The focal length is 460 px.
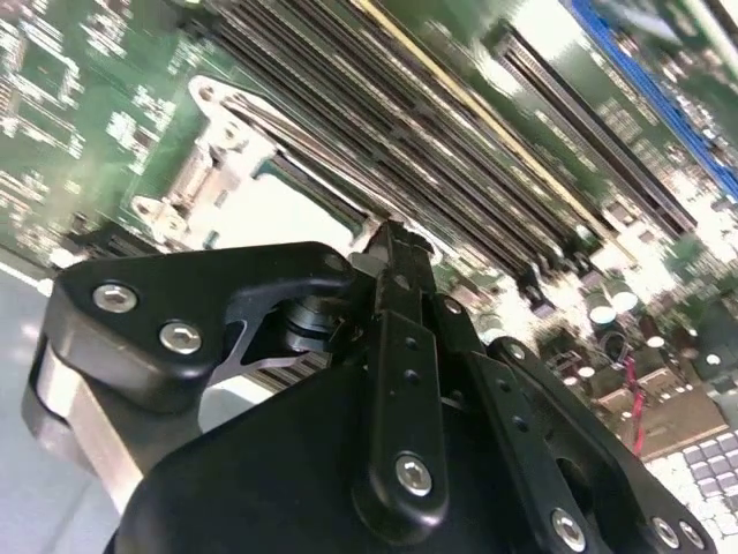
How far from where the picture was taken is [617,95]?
13.3cm

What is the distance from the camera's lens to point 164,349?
67mm

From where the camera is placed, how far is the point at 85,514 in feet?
0.526

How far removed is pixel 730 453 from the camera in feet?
0.525

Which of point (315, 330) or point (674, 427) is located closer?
point (315, 330)

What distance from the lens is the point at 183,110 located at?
0.149m

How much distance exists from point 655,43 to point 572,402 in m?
0.076

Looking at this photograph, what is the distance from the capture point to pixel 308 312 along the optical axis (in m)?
0.106

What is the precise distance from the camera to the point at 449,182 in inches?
6.02

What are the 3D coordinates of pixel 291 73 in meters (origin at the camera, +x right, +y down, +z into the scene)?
(-0.023, -0.060, 0.136)

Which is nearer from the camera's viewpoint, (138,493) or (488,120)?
(138,493)

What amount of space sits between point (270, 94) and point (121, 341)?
0.101 metres

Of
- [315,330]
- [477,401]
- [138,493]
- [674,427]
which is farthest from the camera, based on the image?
[674,427]

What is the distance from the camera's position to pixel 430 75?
0.133 metres

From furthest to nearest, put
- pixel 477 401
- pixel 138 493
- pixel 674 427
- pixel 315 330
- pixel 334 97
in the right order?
pixel 674 427 → pixel 334 97 → pixel 315 330 → pixel 477 401 → pixel 138 493

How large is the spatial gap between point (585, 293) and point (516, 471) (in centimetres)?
12.7

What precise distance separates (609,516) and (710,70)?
0.077 metres

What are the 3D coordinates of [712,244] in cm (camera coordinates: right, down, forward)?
(12.2, -1.1, 16.0)

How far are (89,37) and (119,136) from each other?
3.1 centimetres

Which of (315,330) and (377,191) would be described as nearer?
(315,330)

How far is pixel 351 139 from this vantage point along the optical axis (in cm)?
14.7

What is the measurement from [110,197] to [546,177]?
158 mm

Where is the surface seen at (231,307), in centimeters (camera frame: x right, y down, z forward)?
(-2.5, 0.6, 8.4)
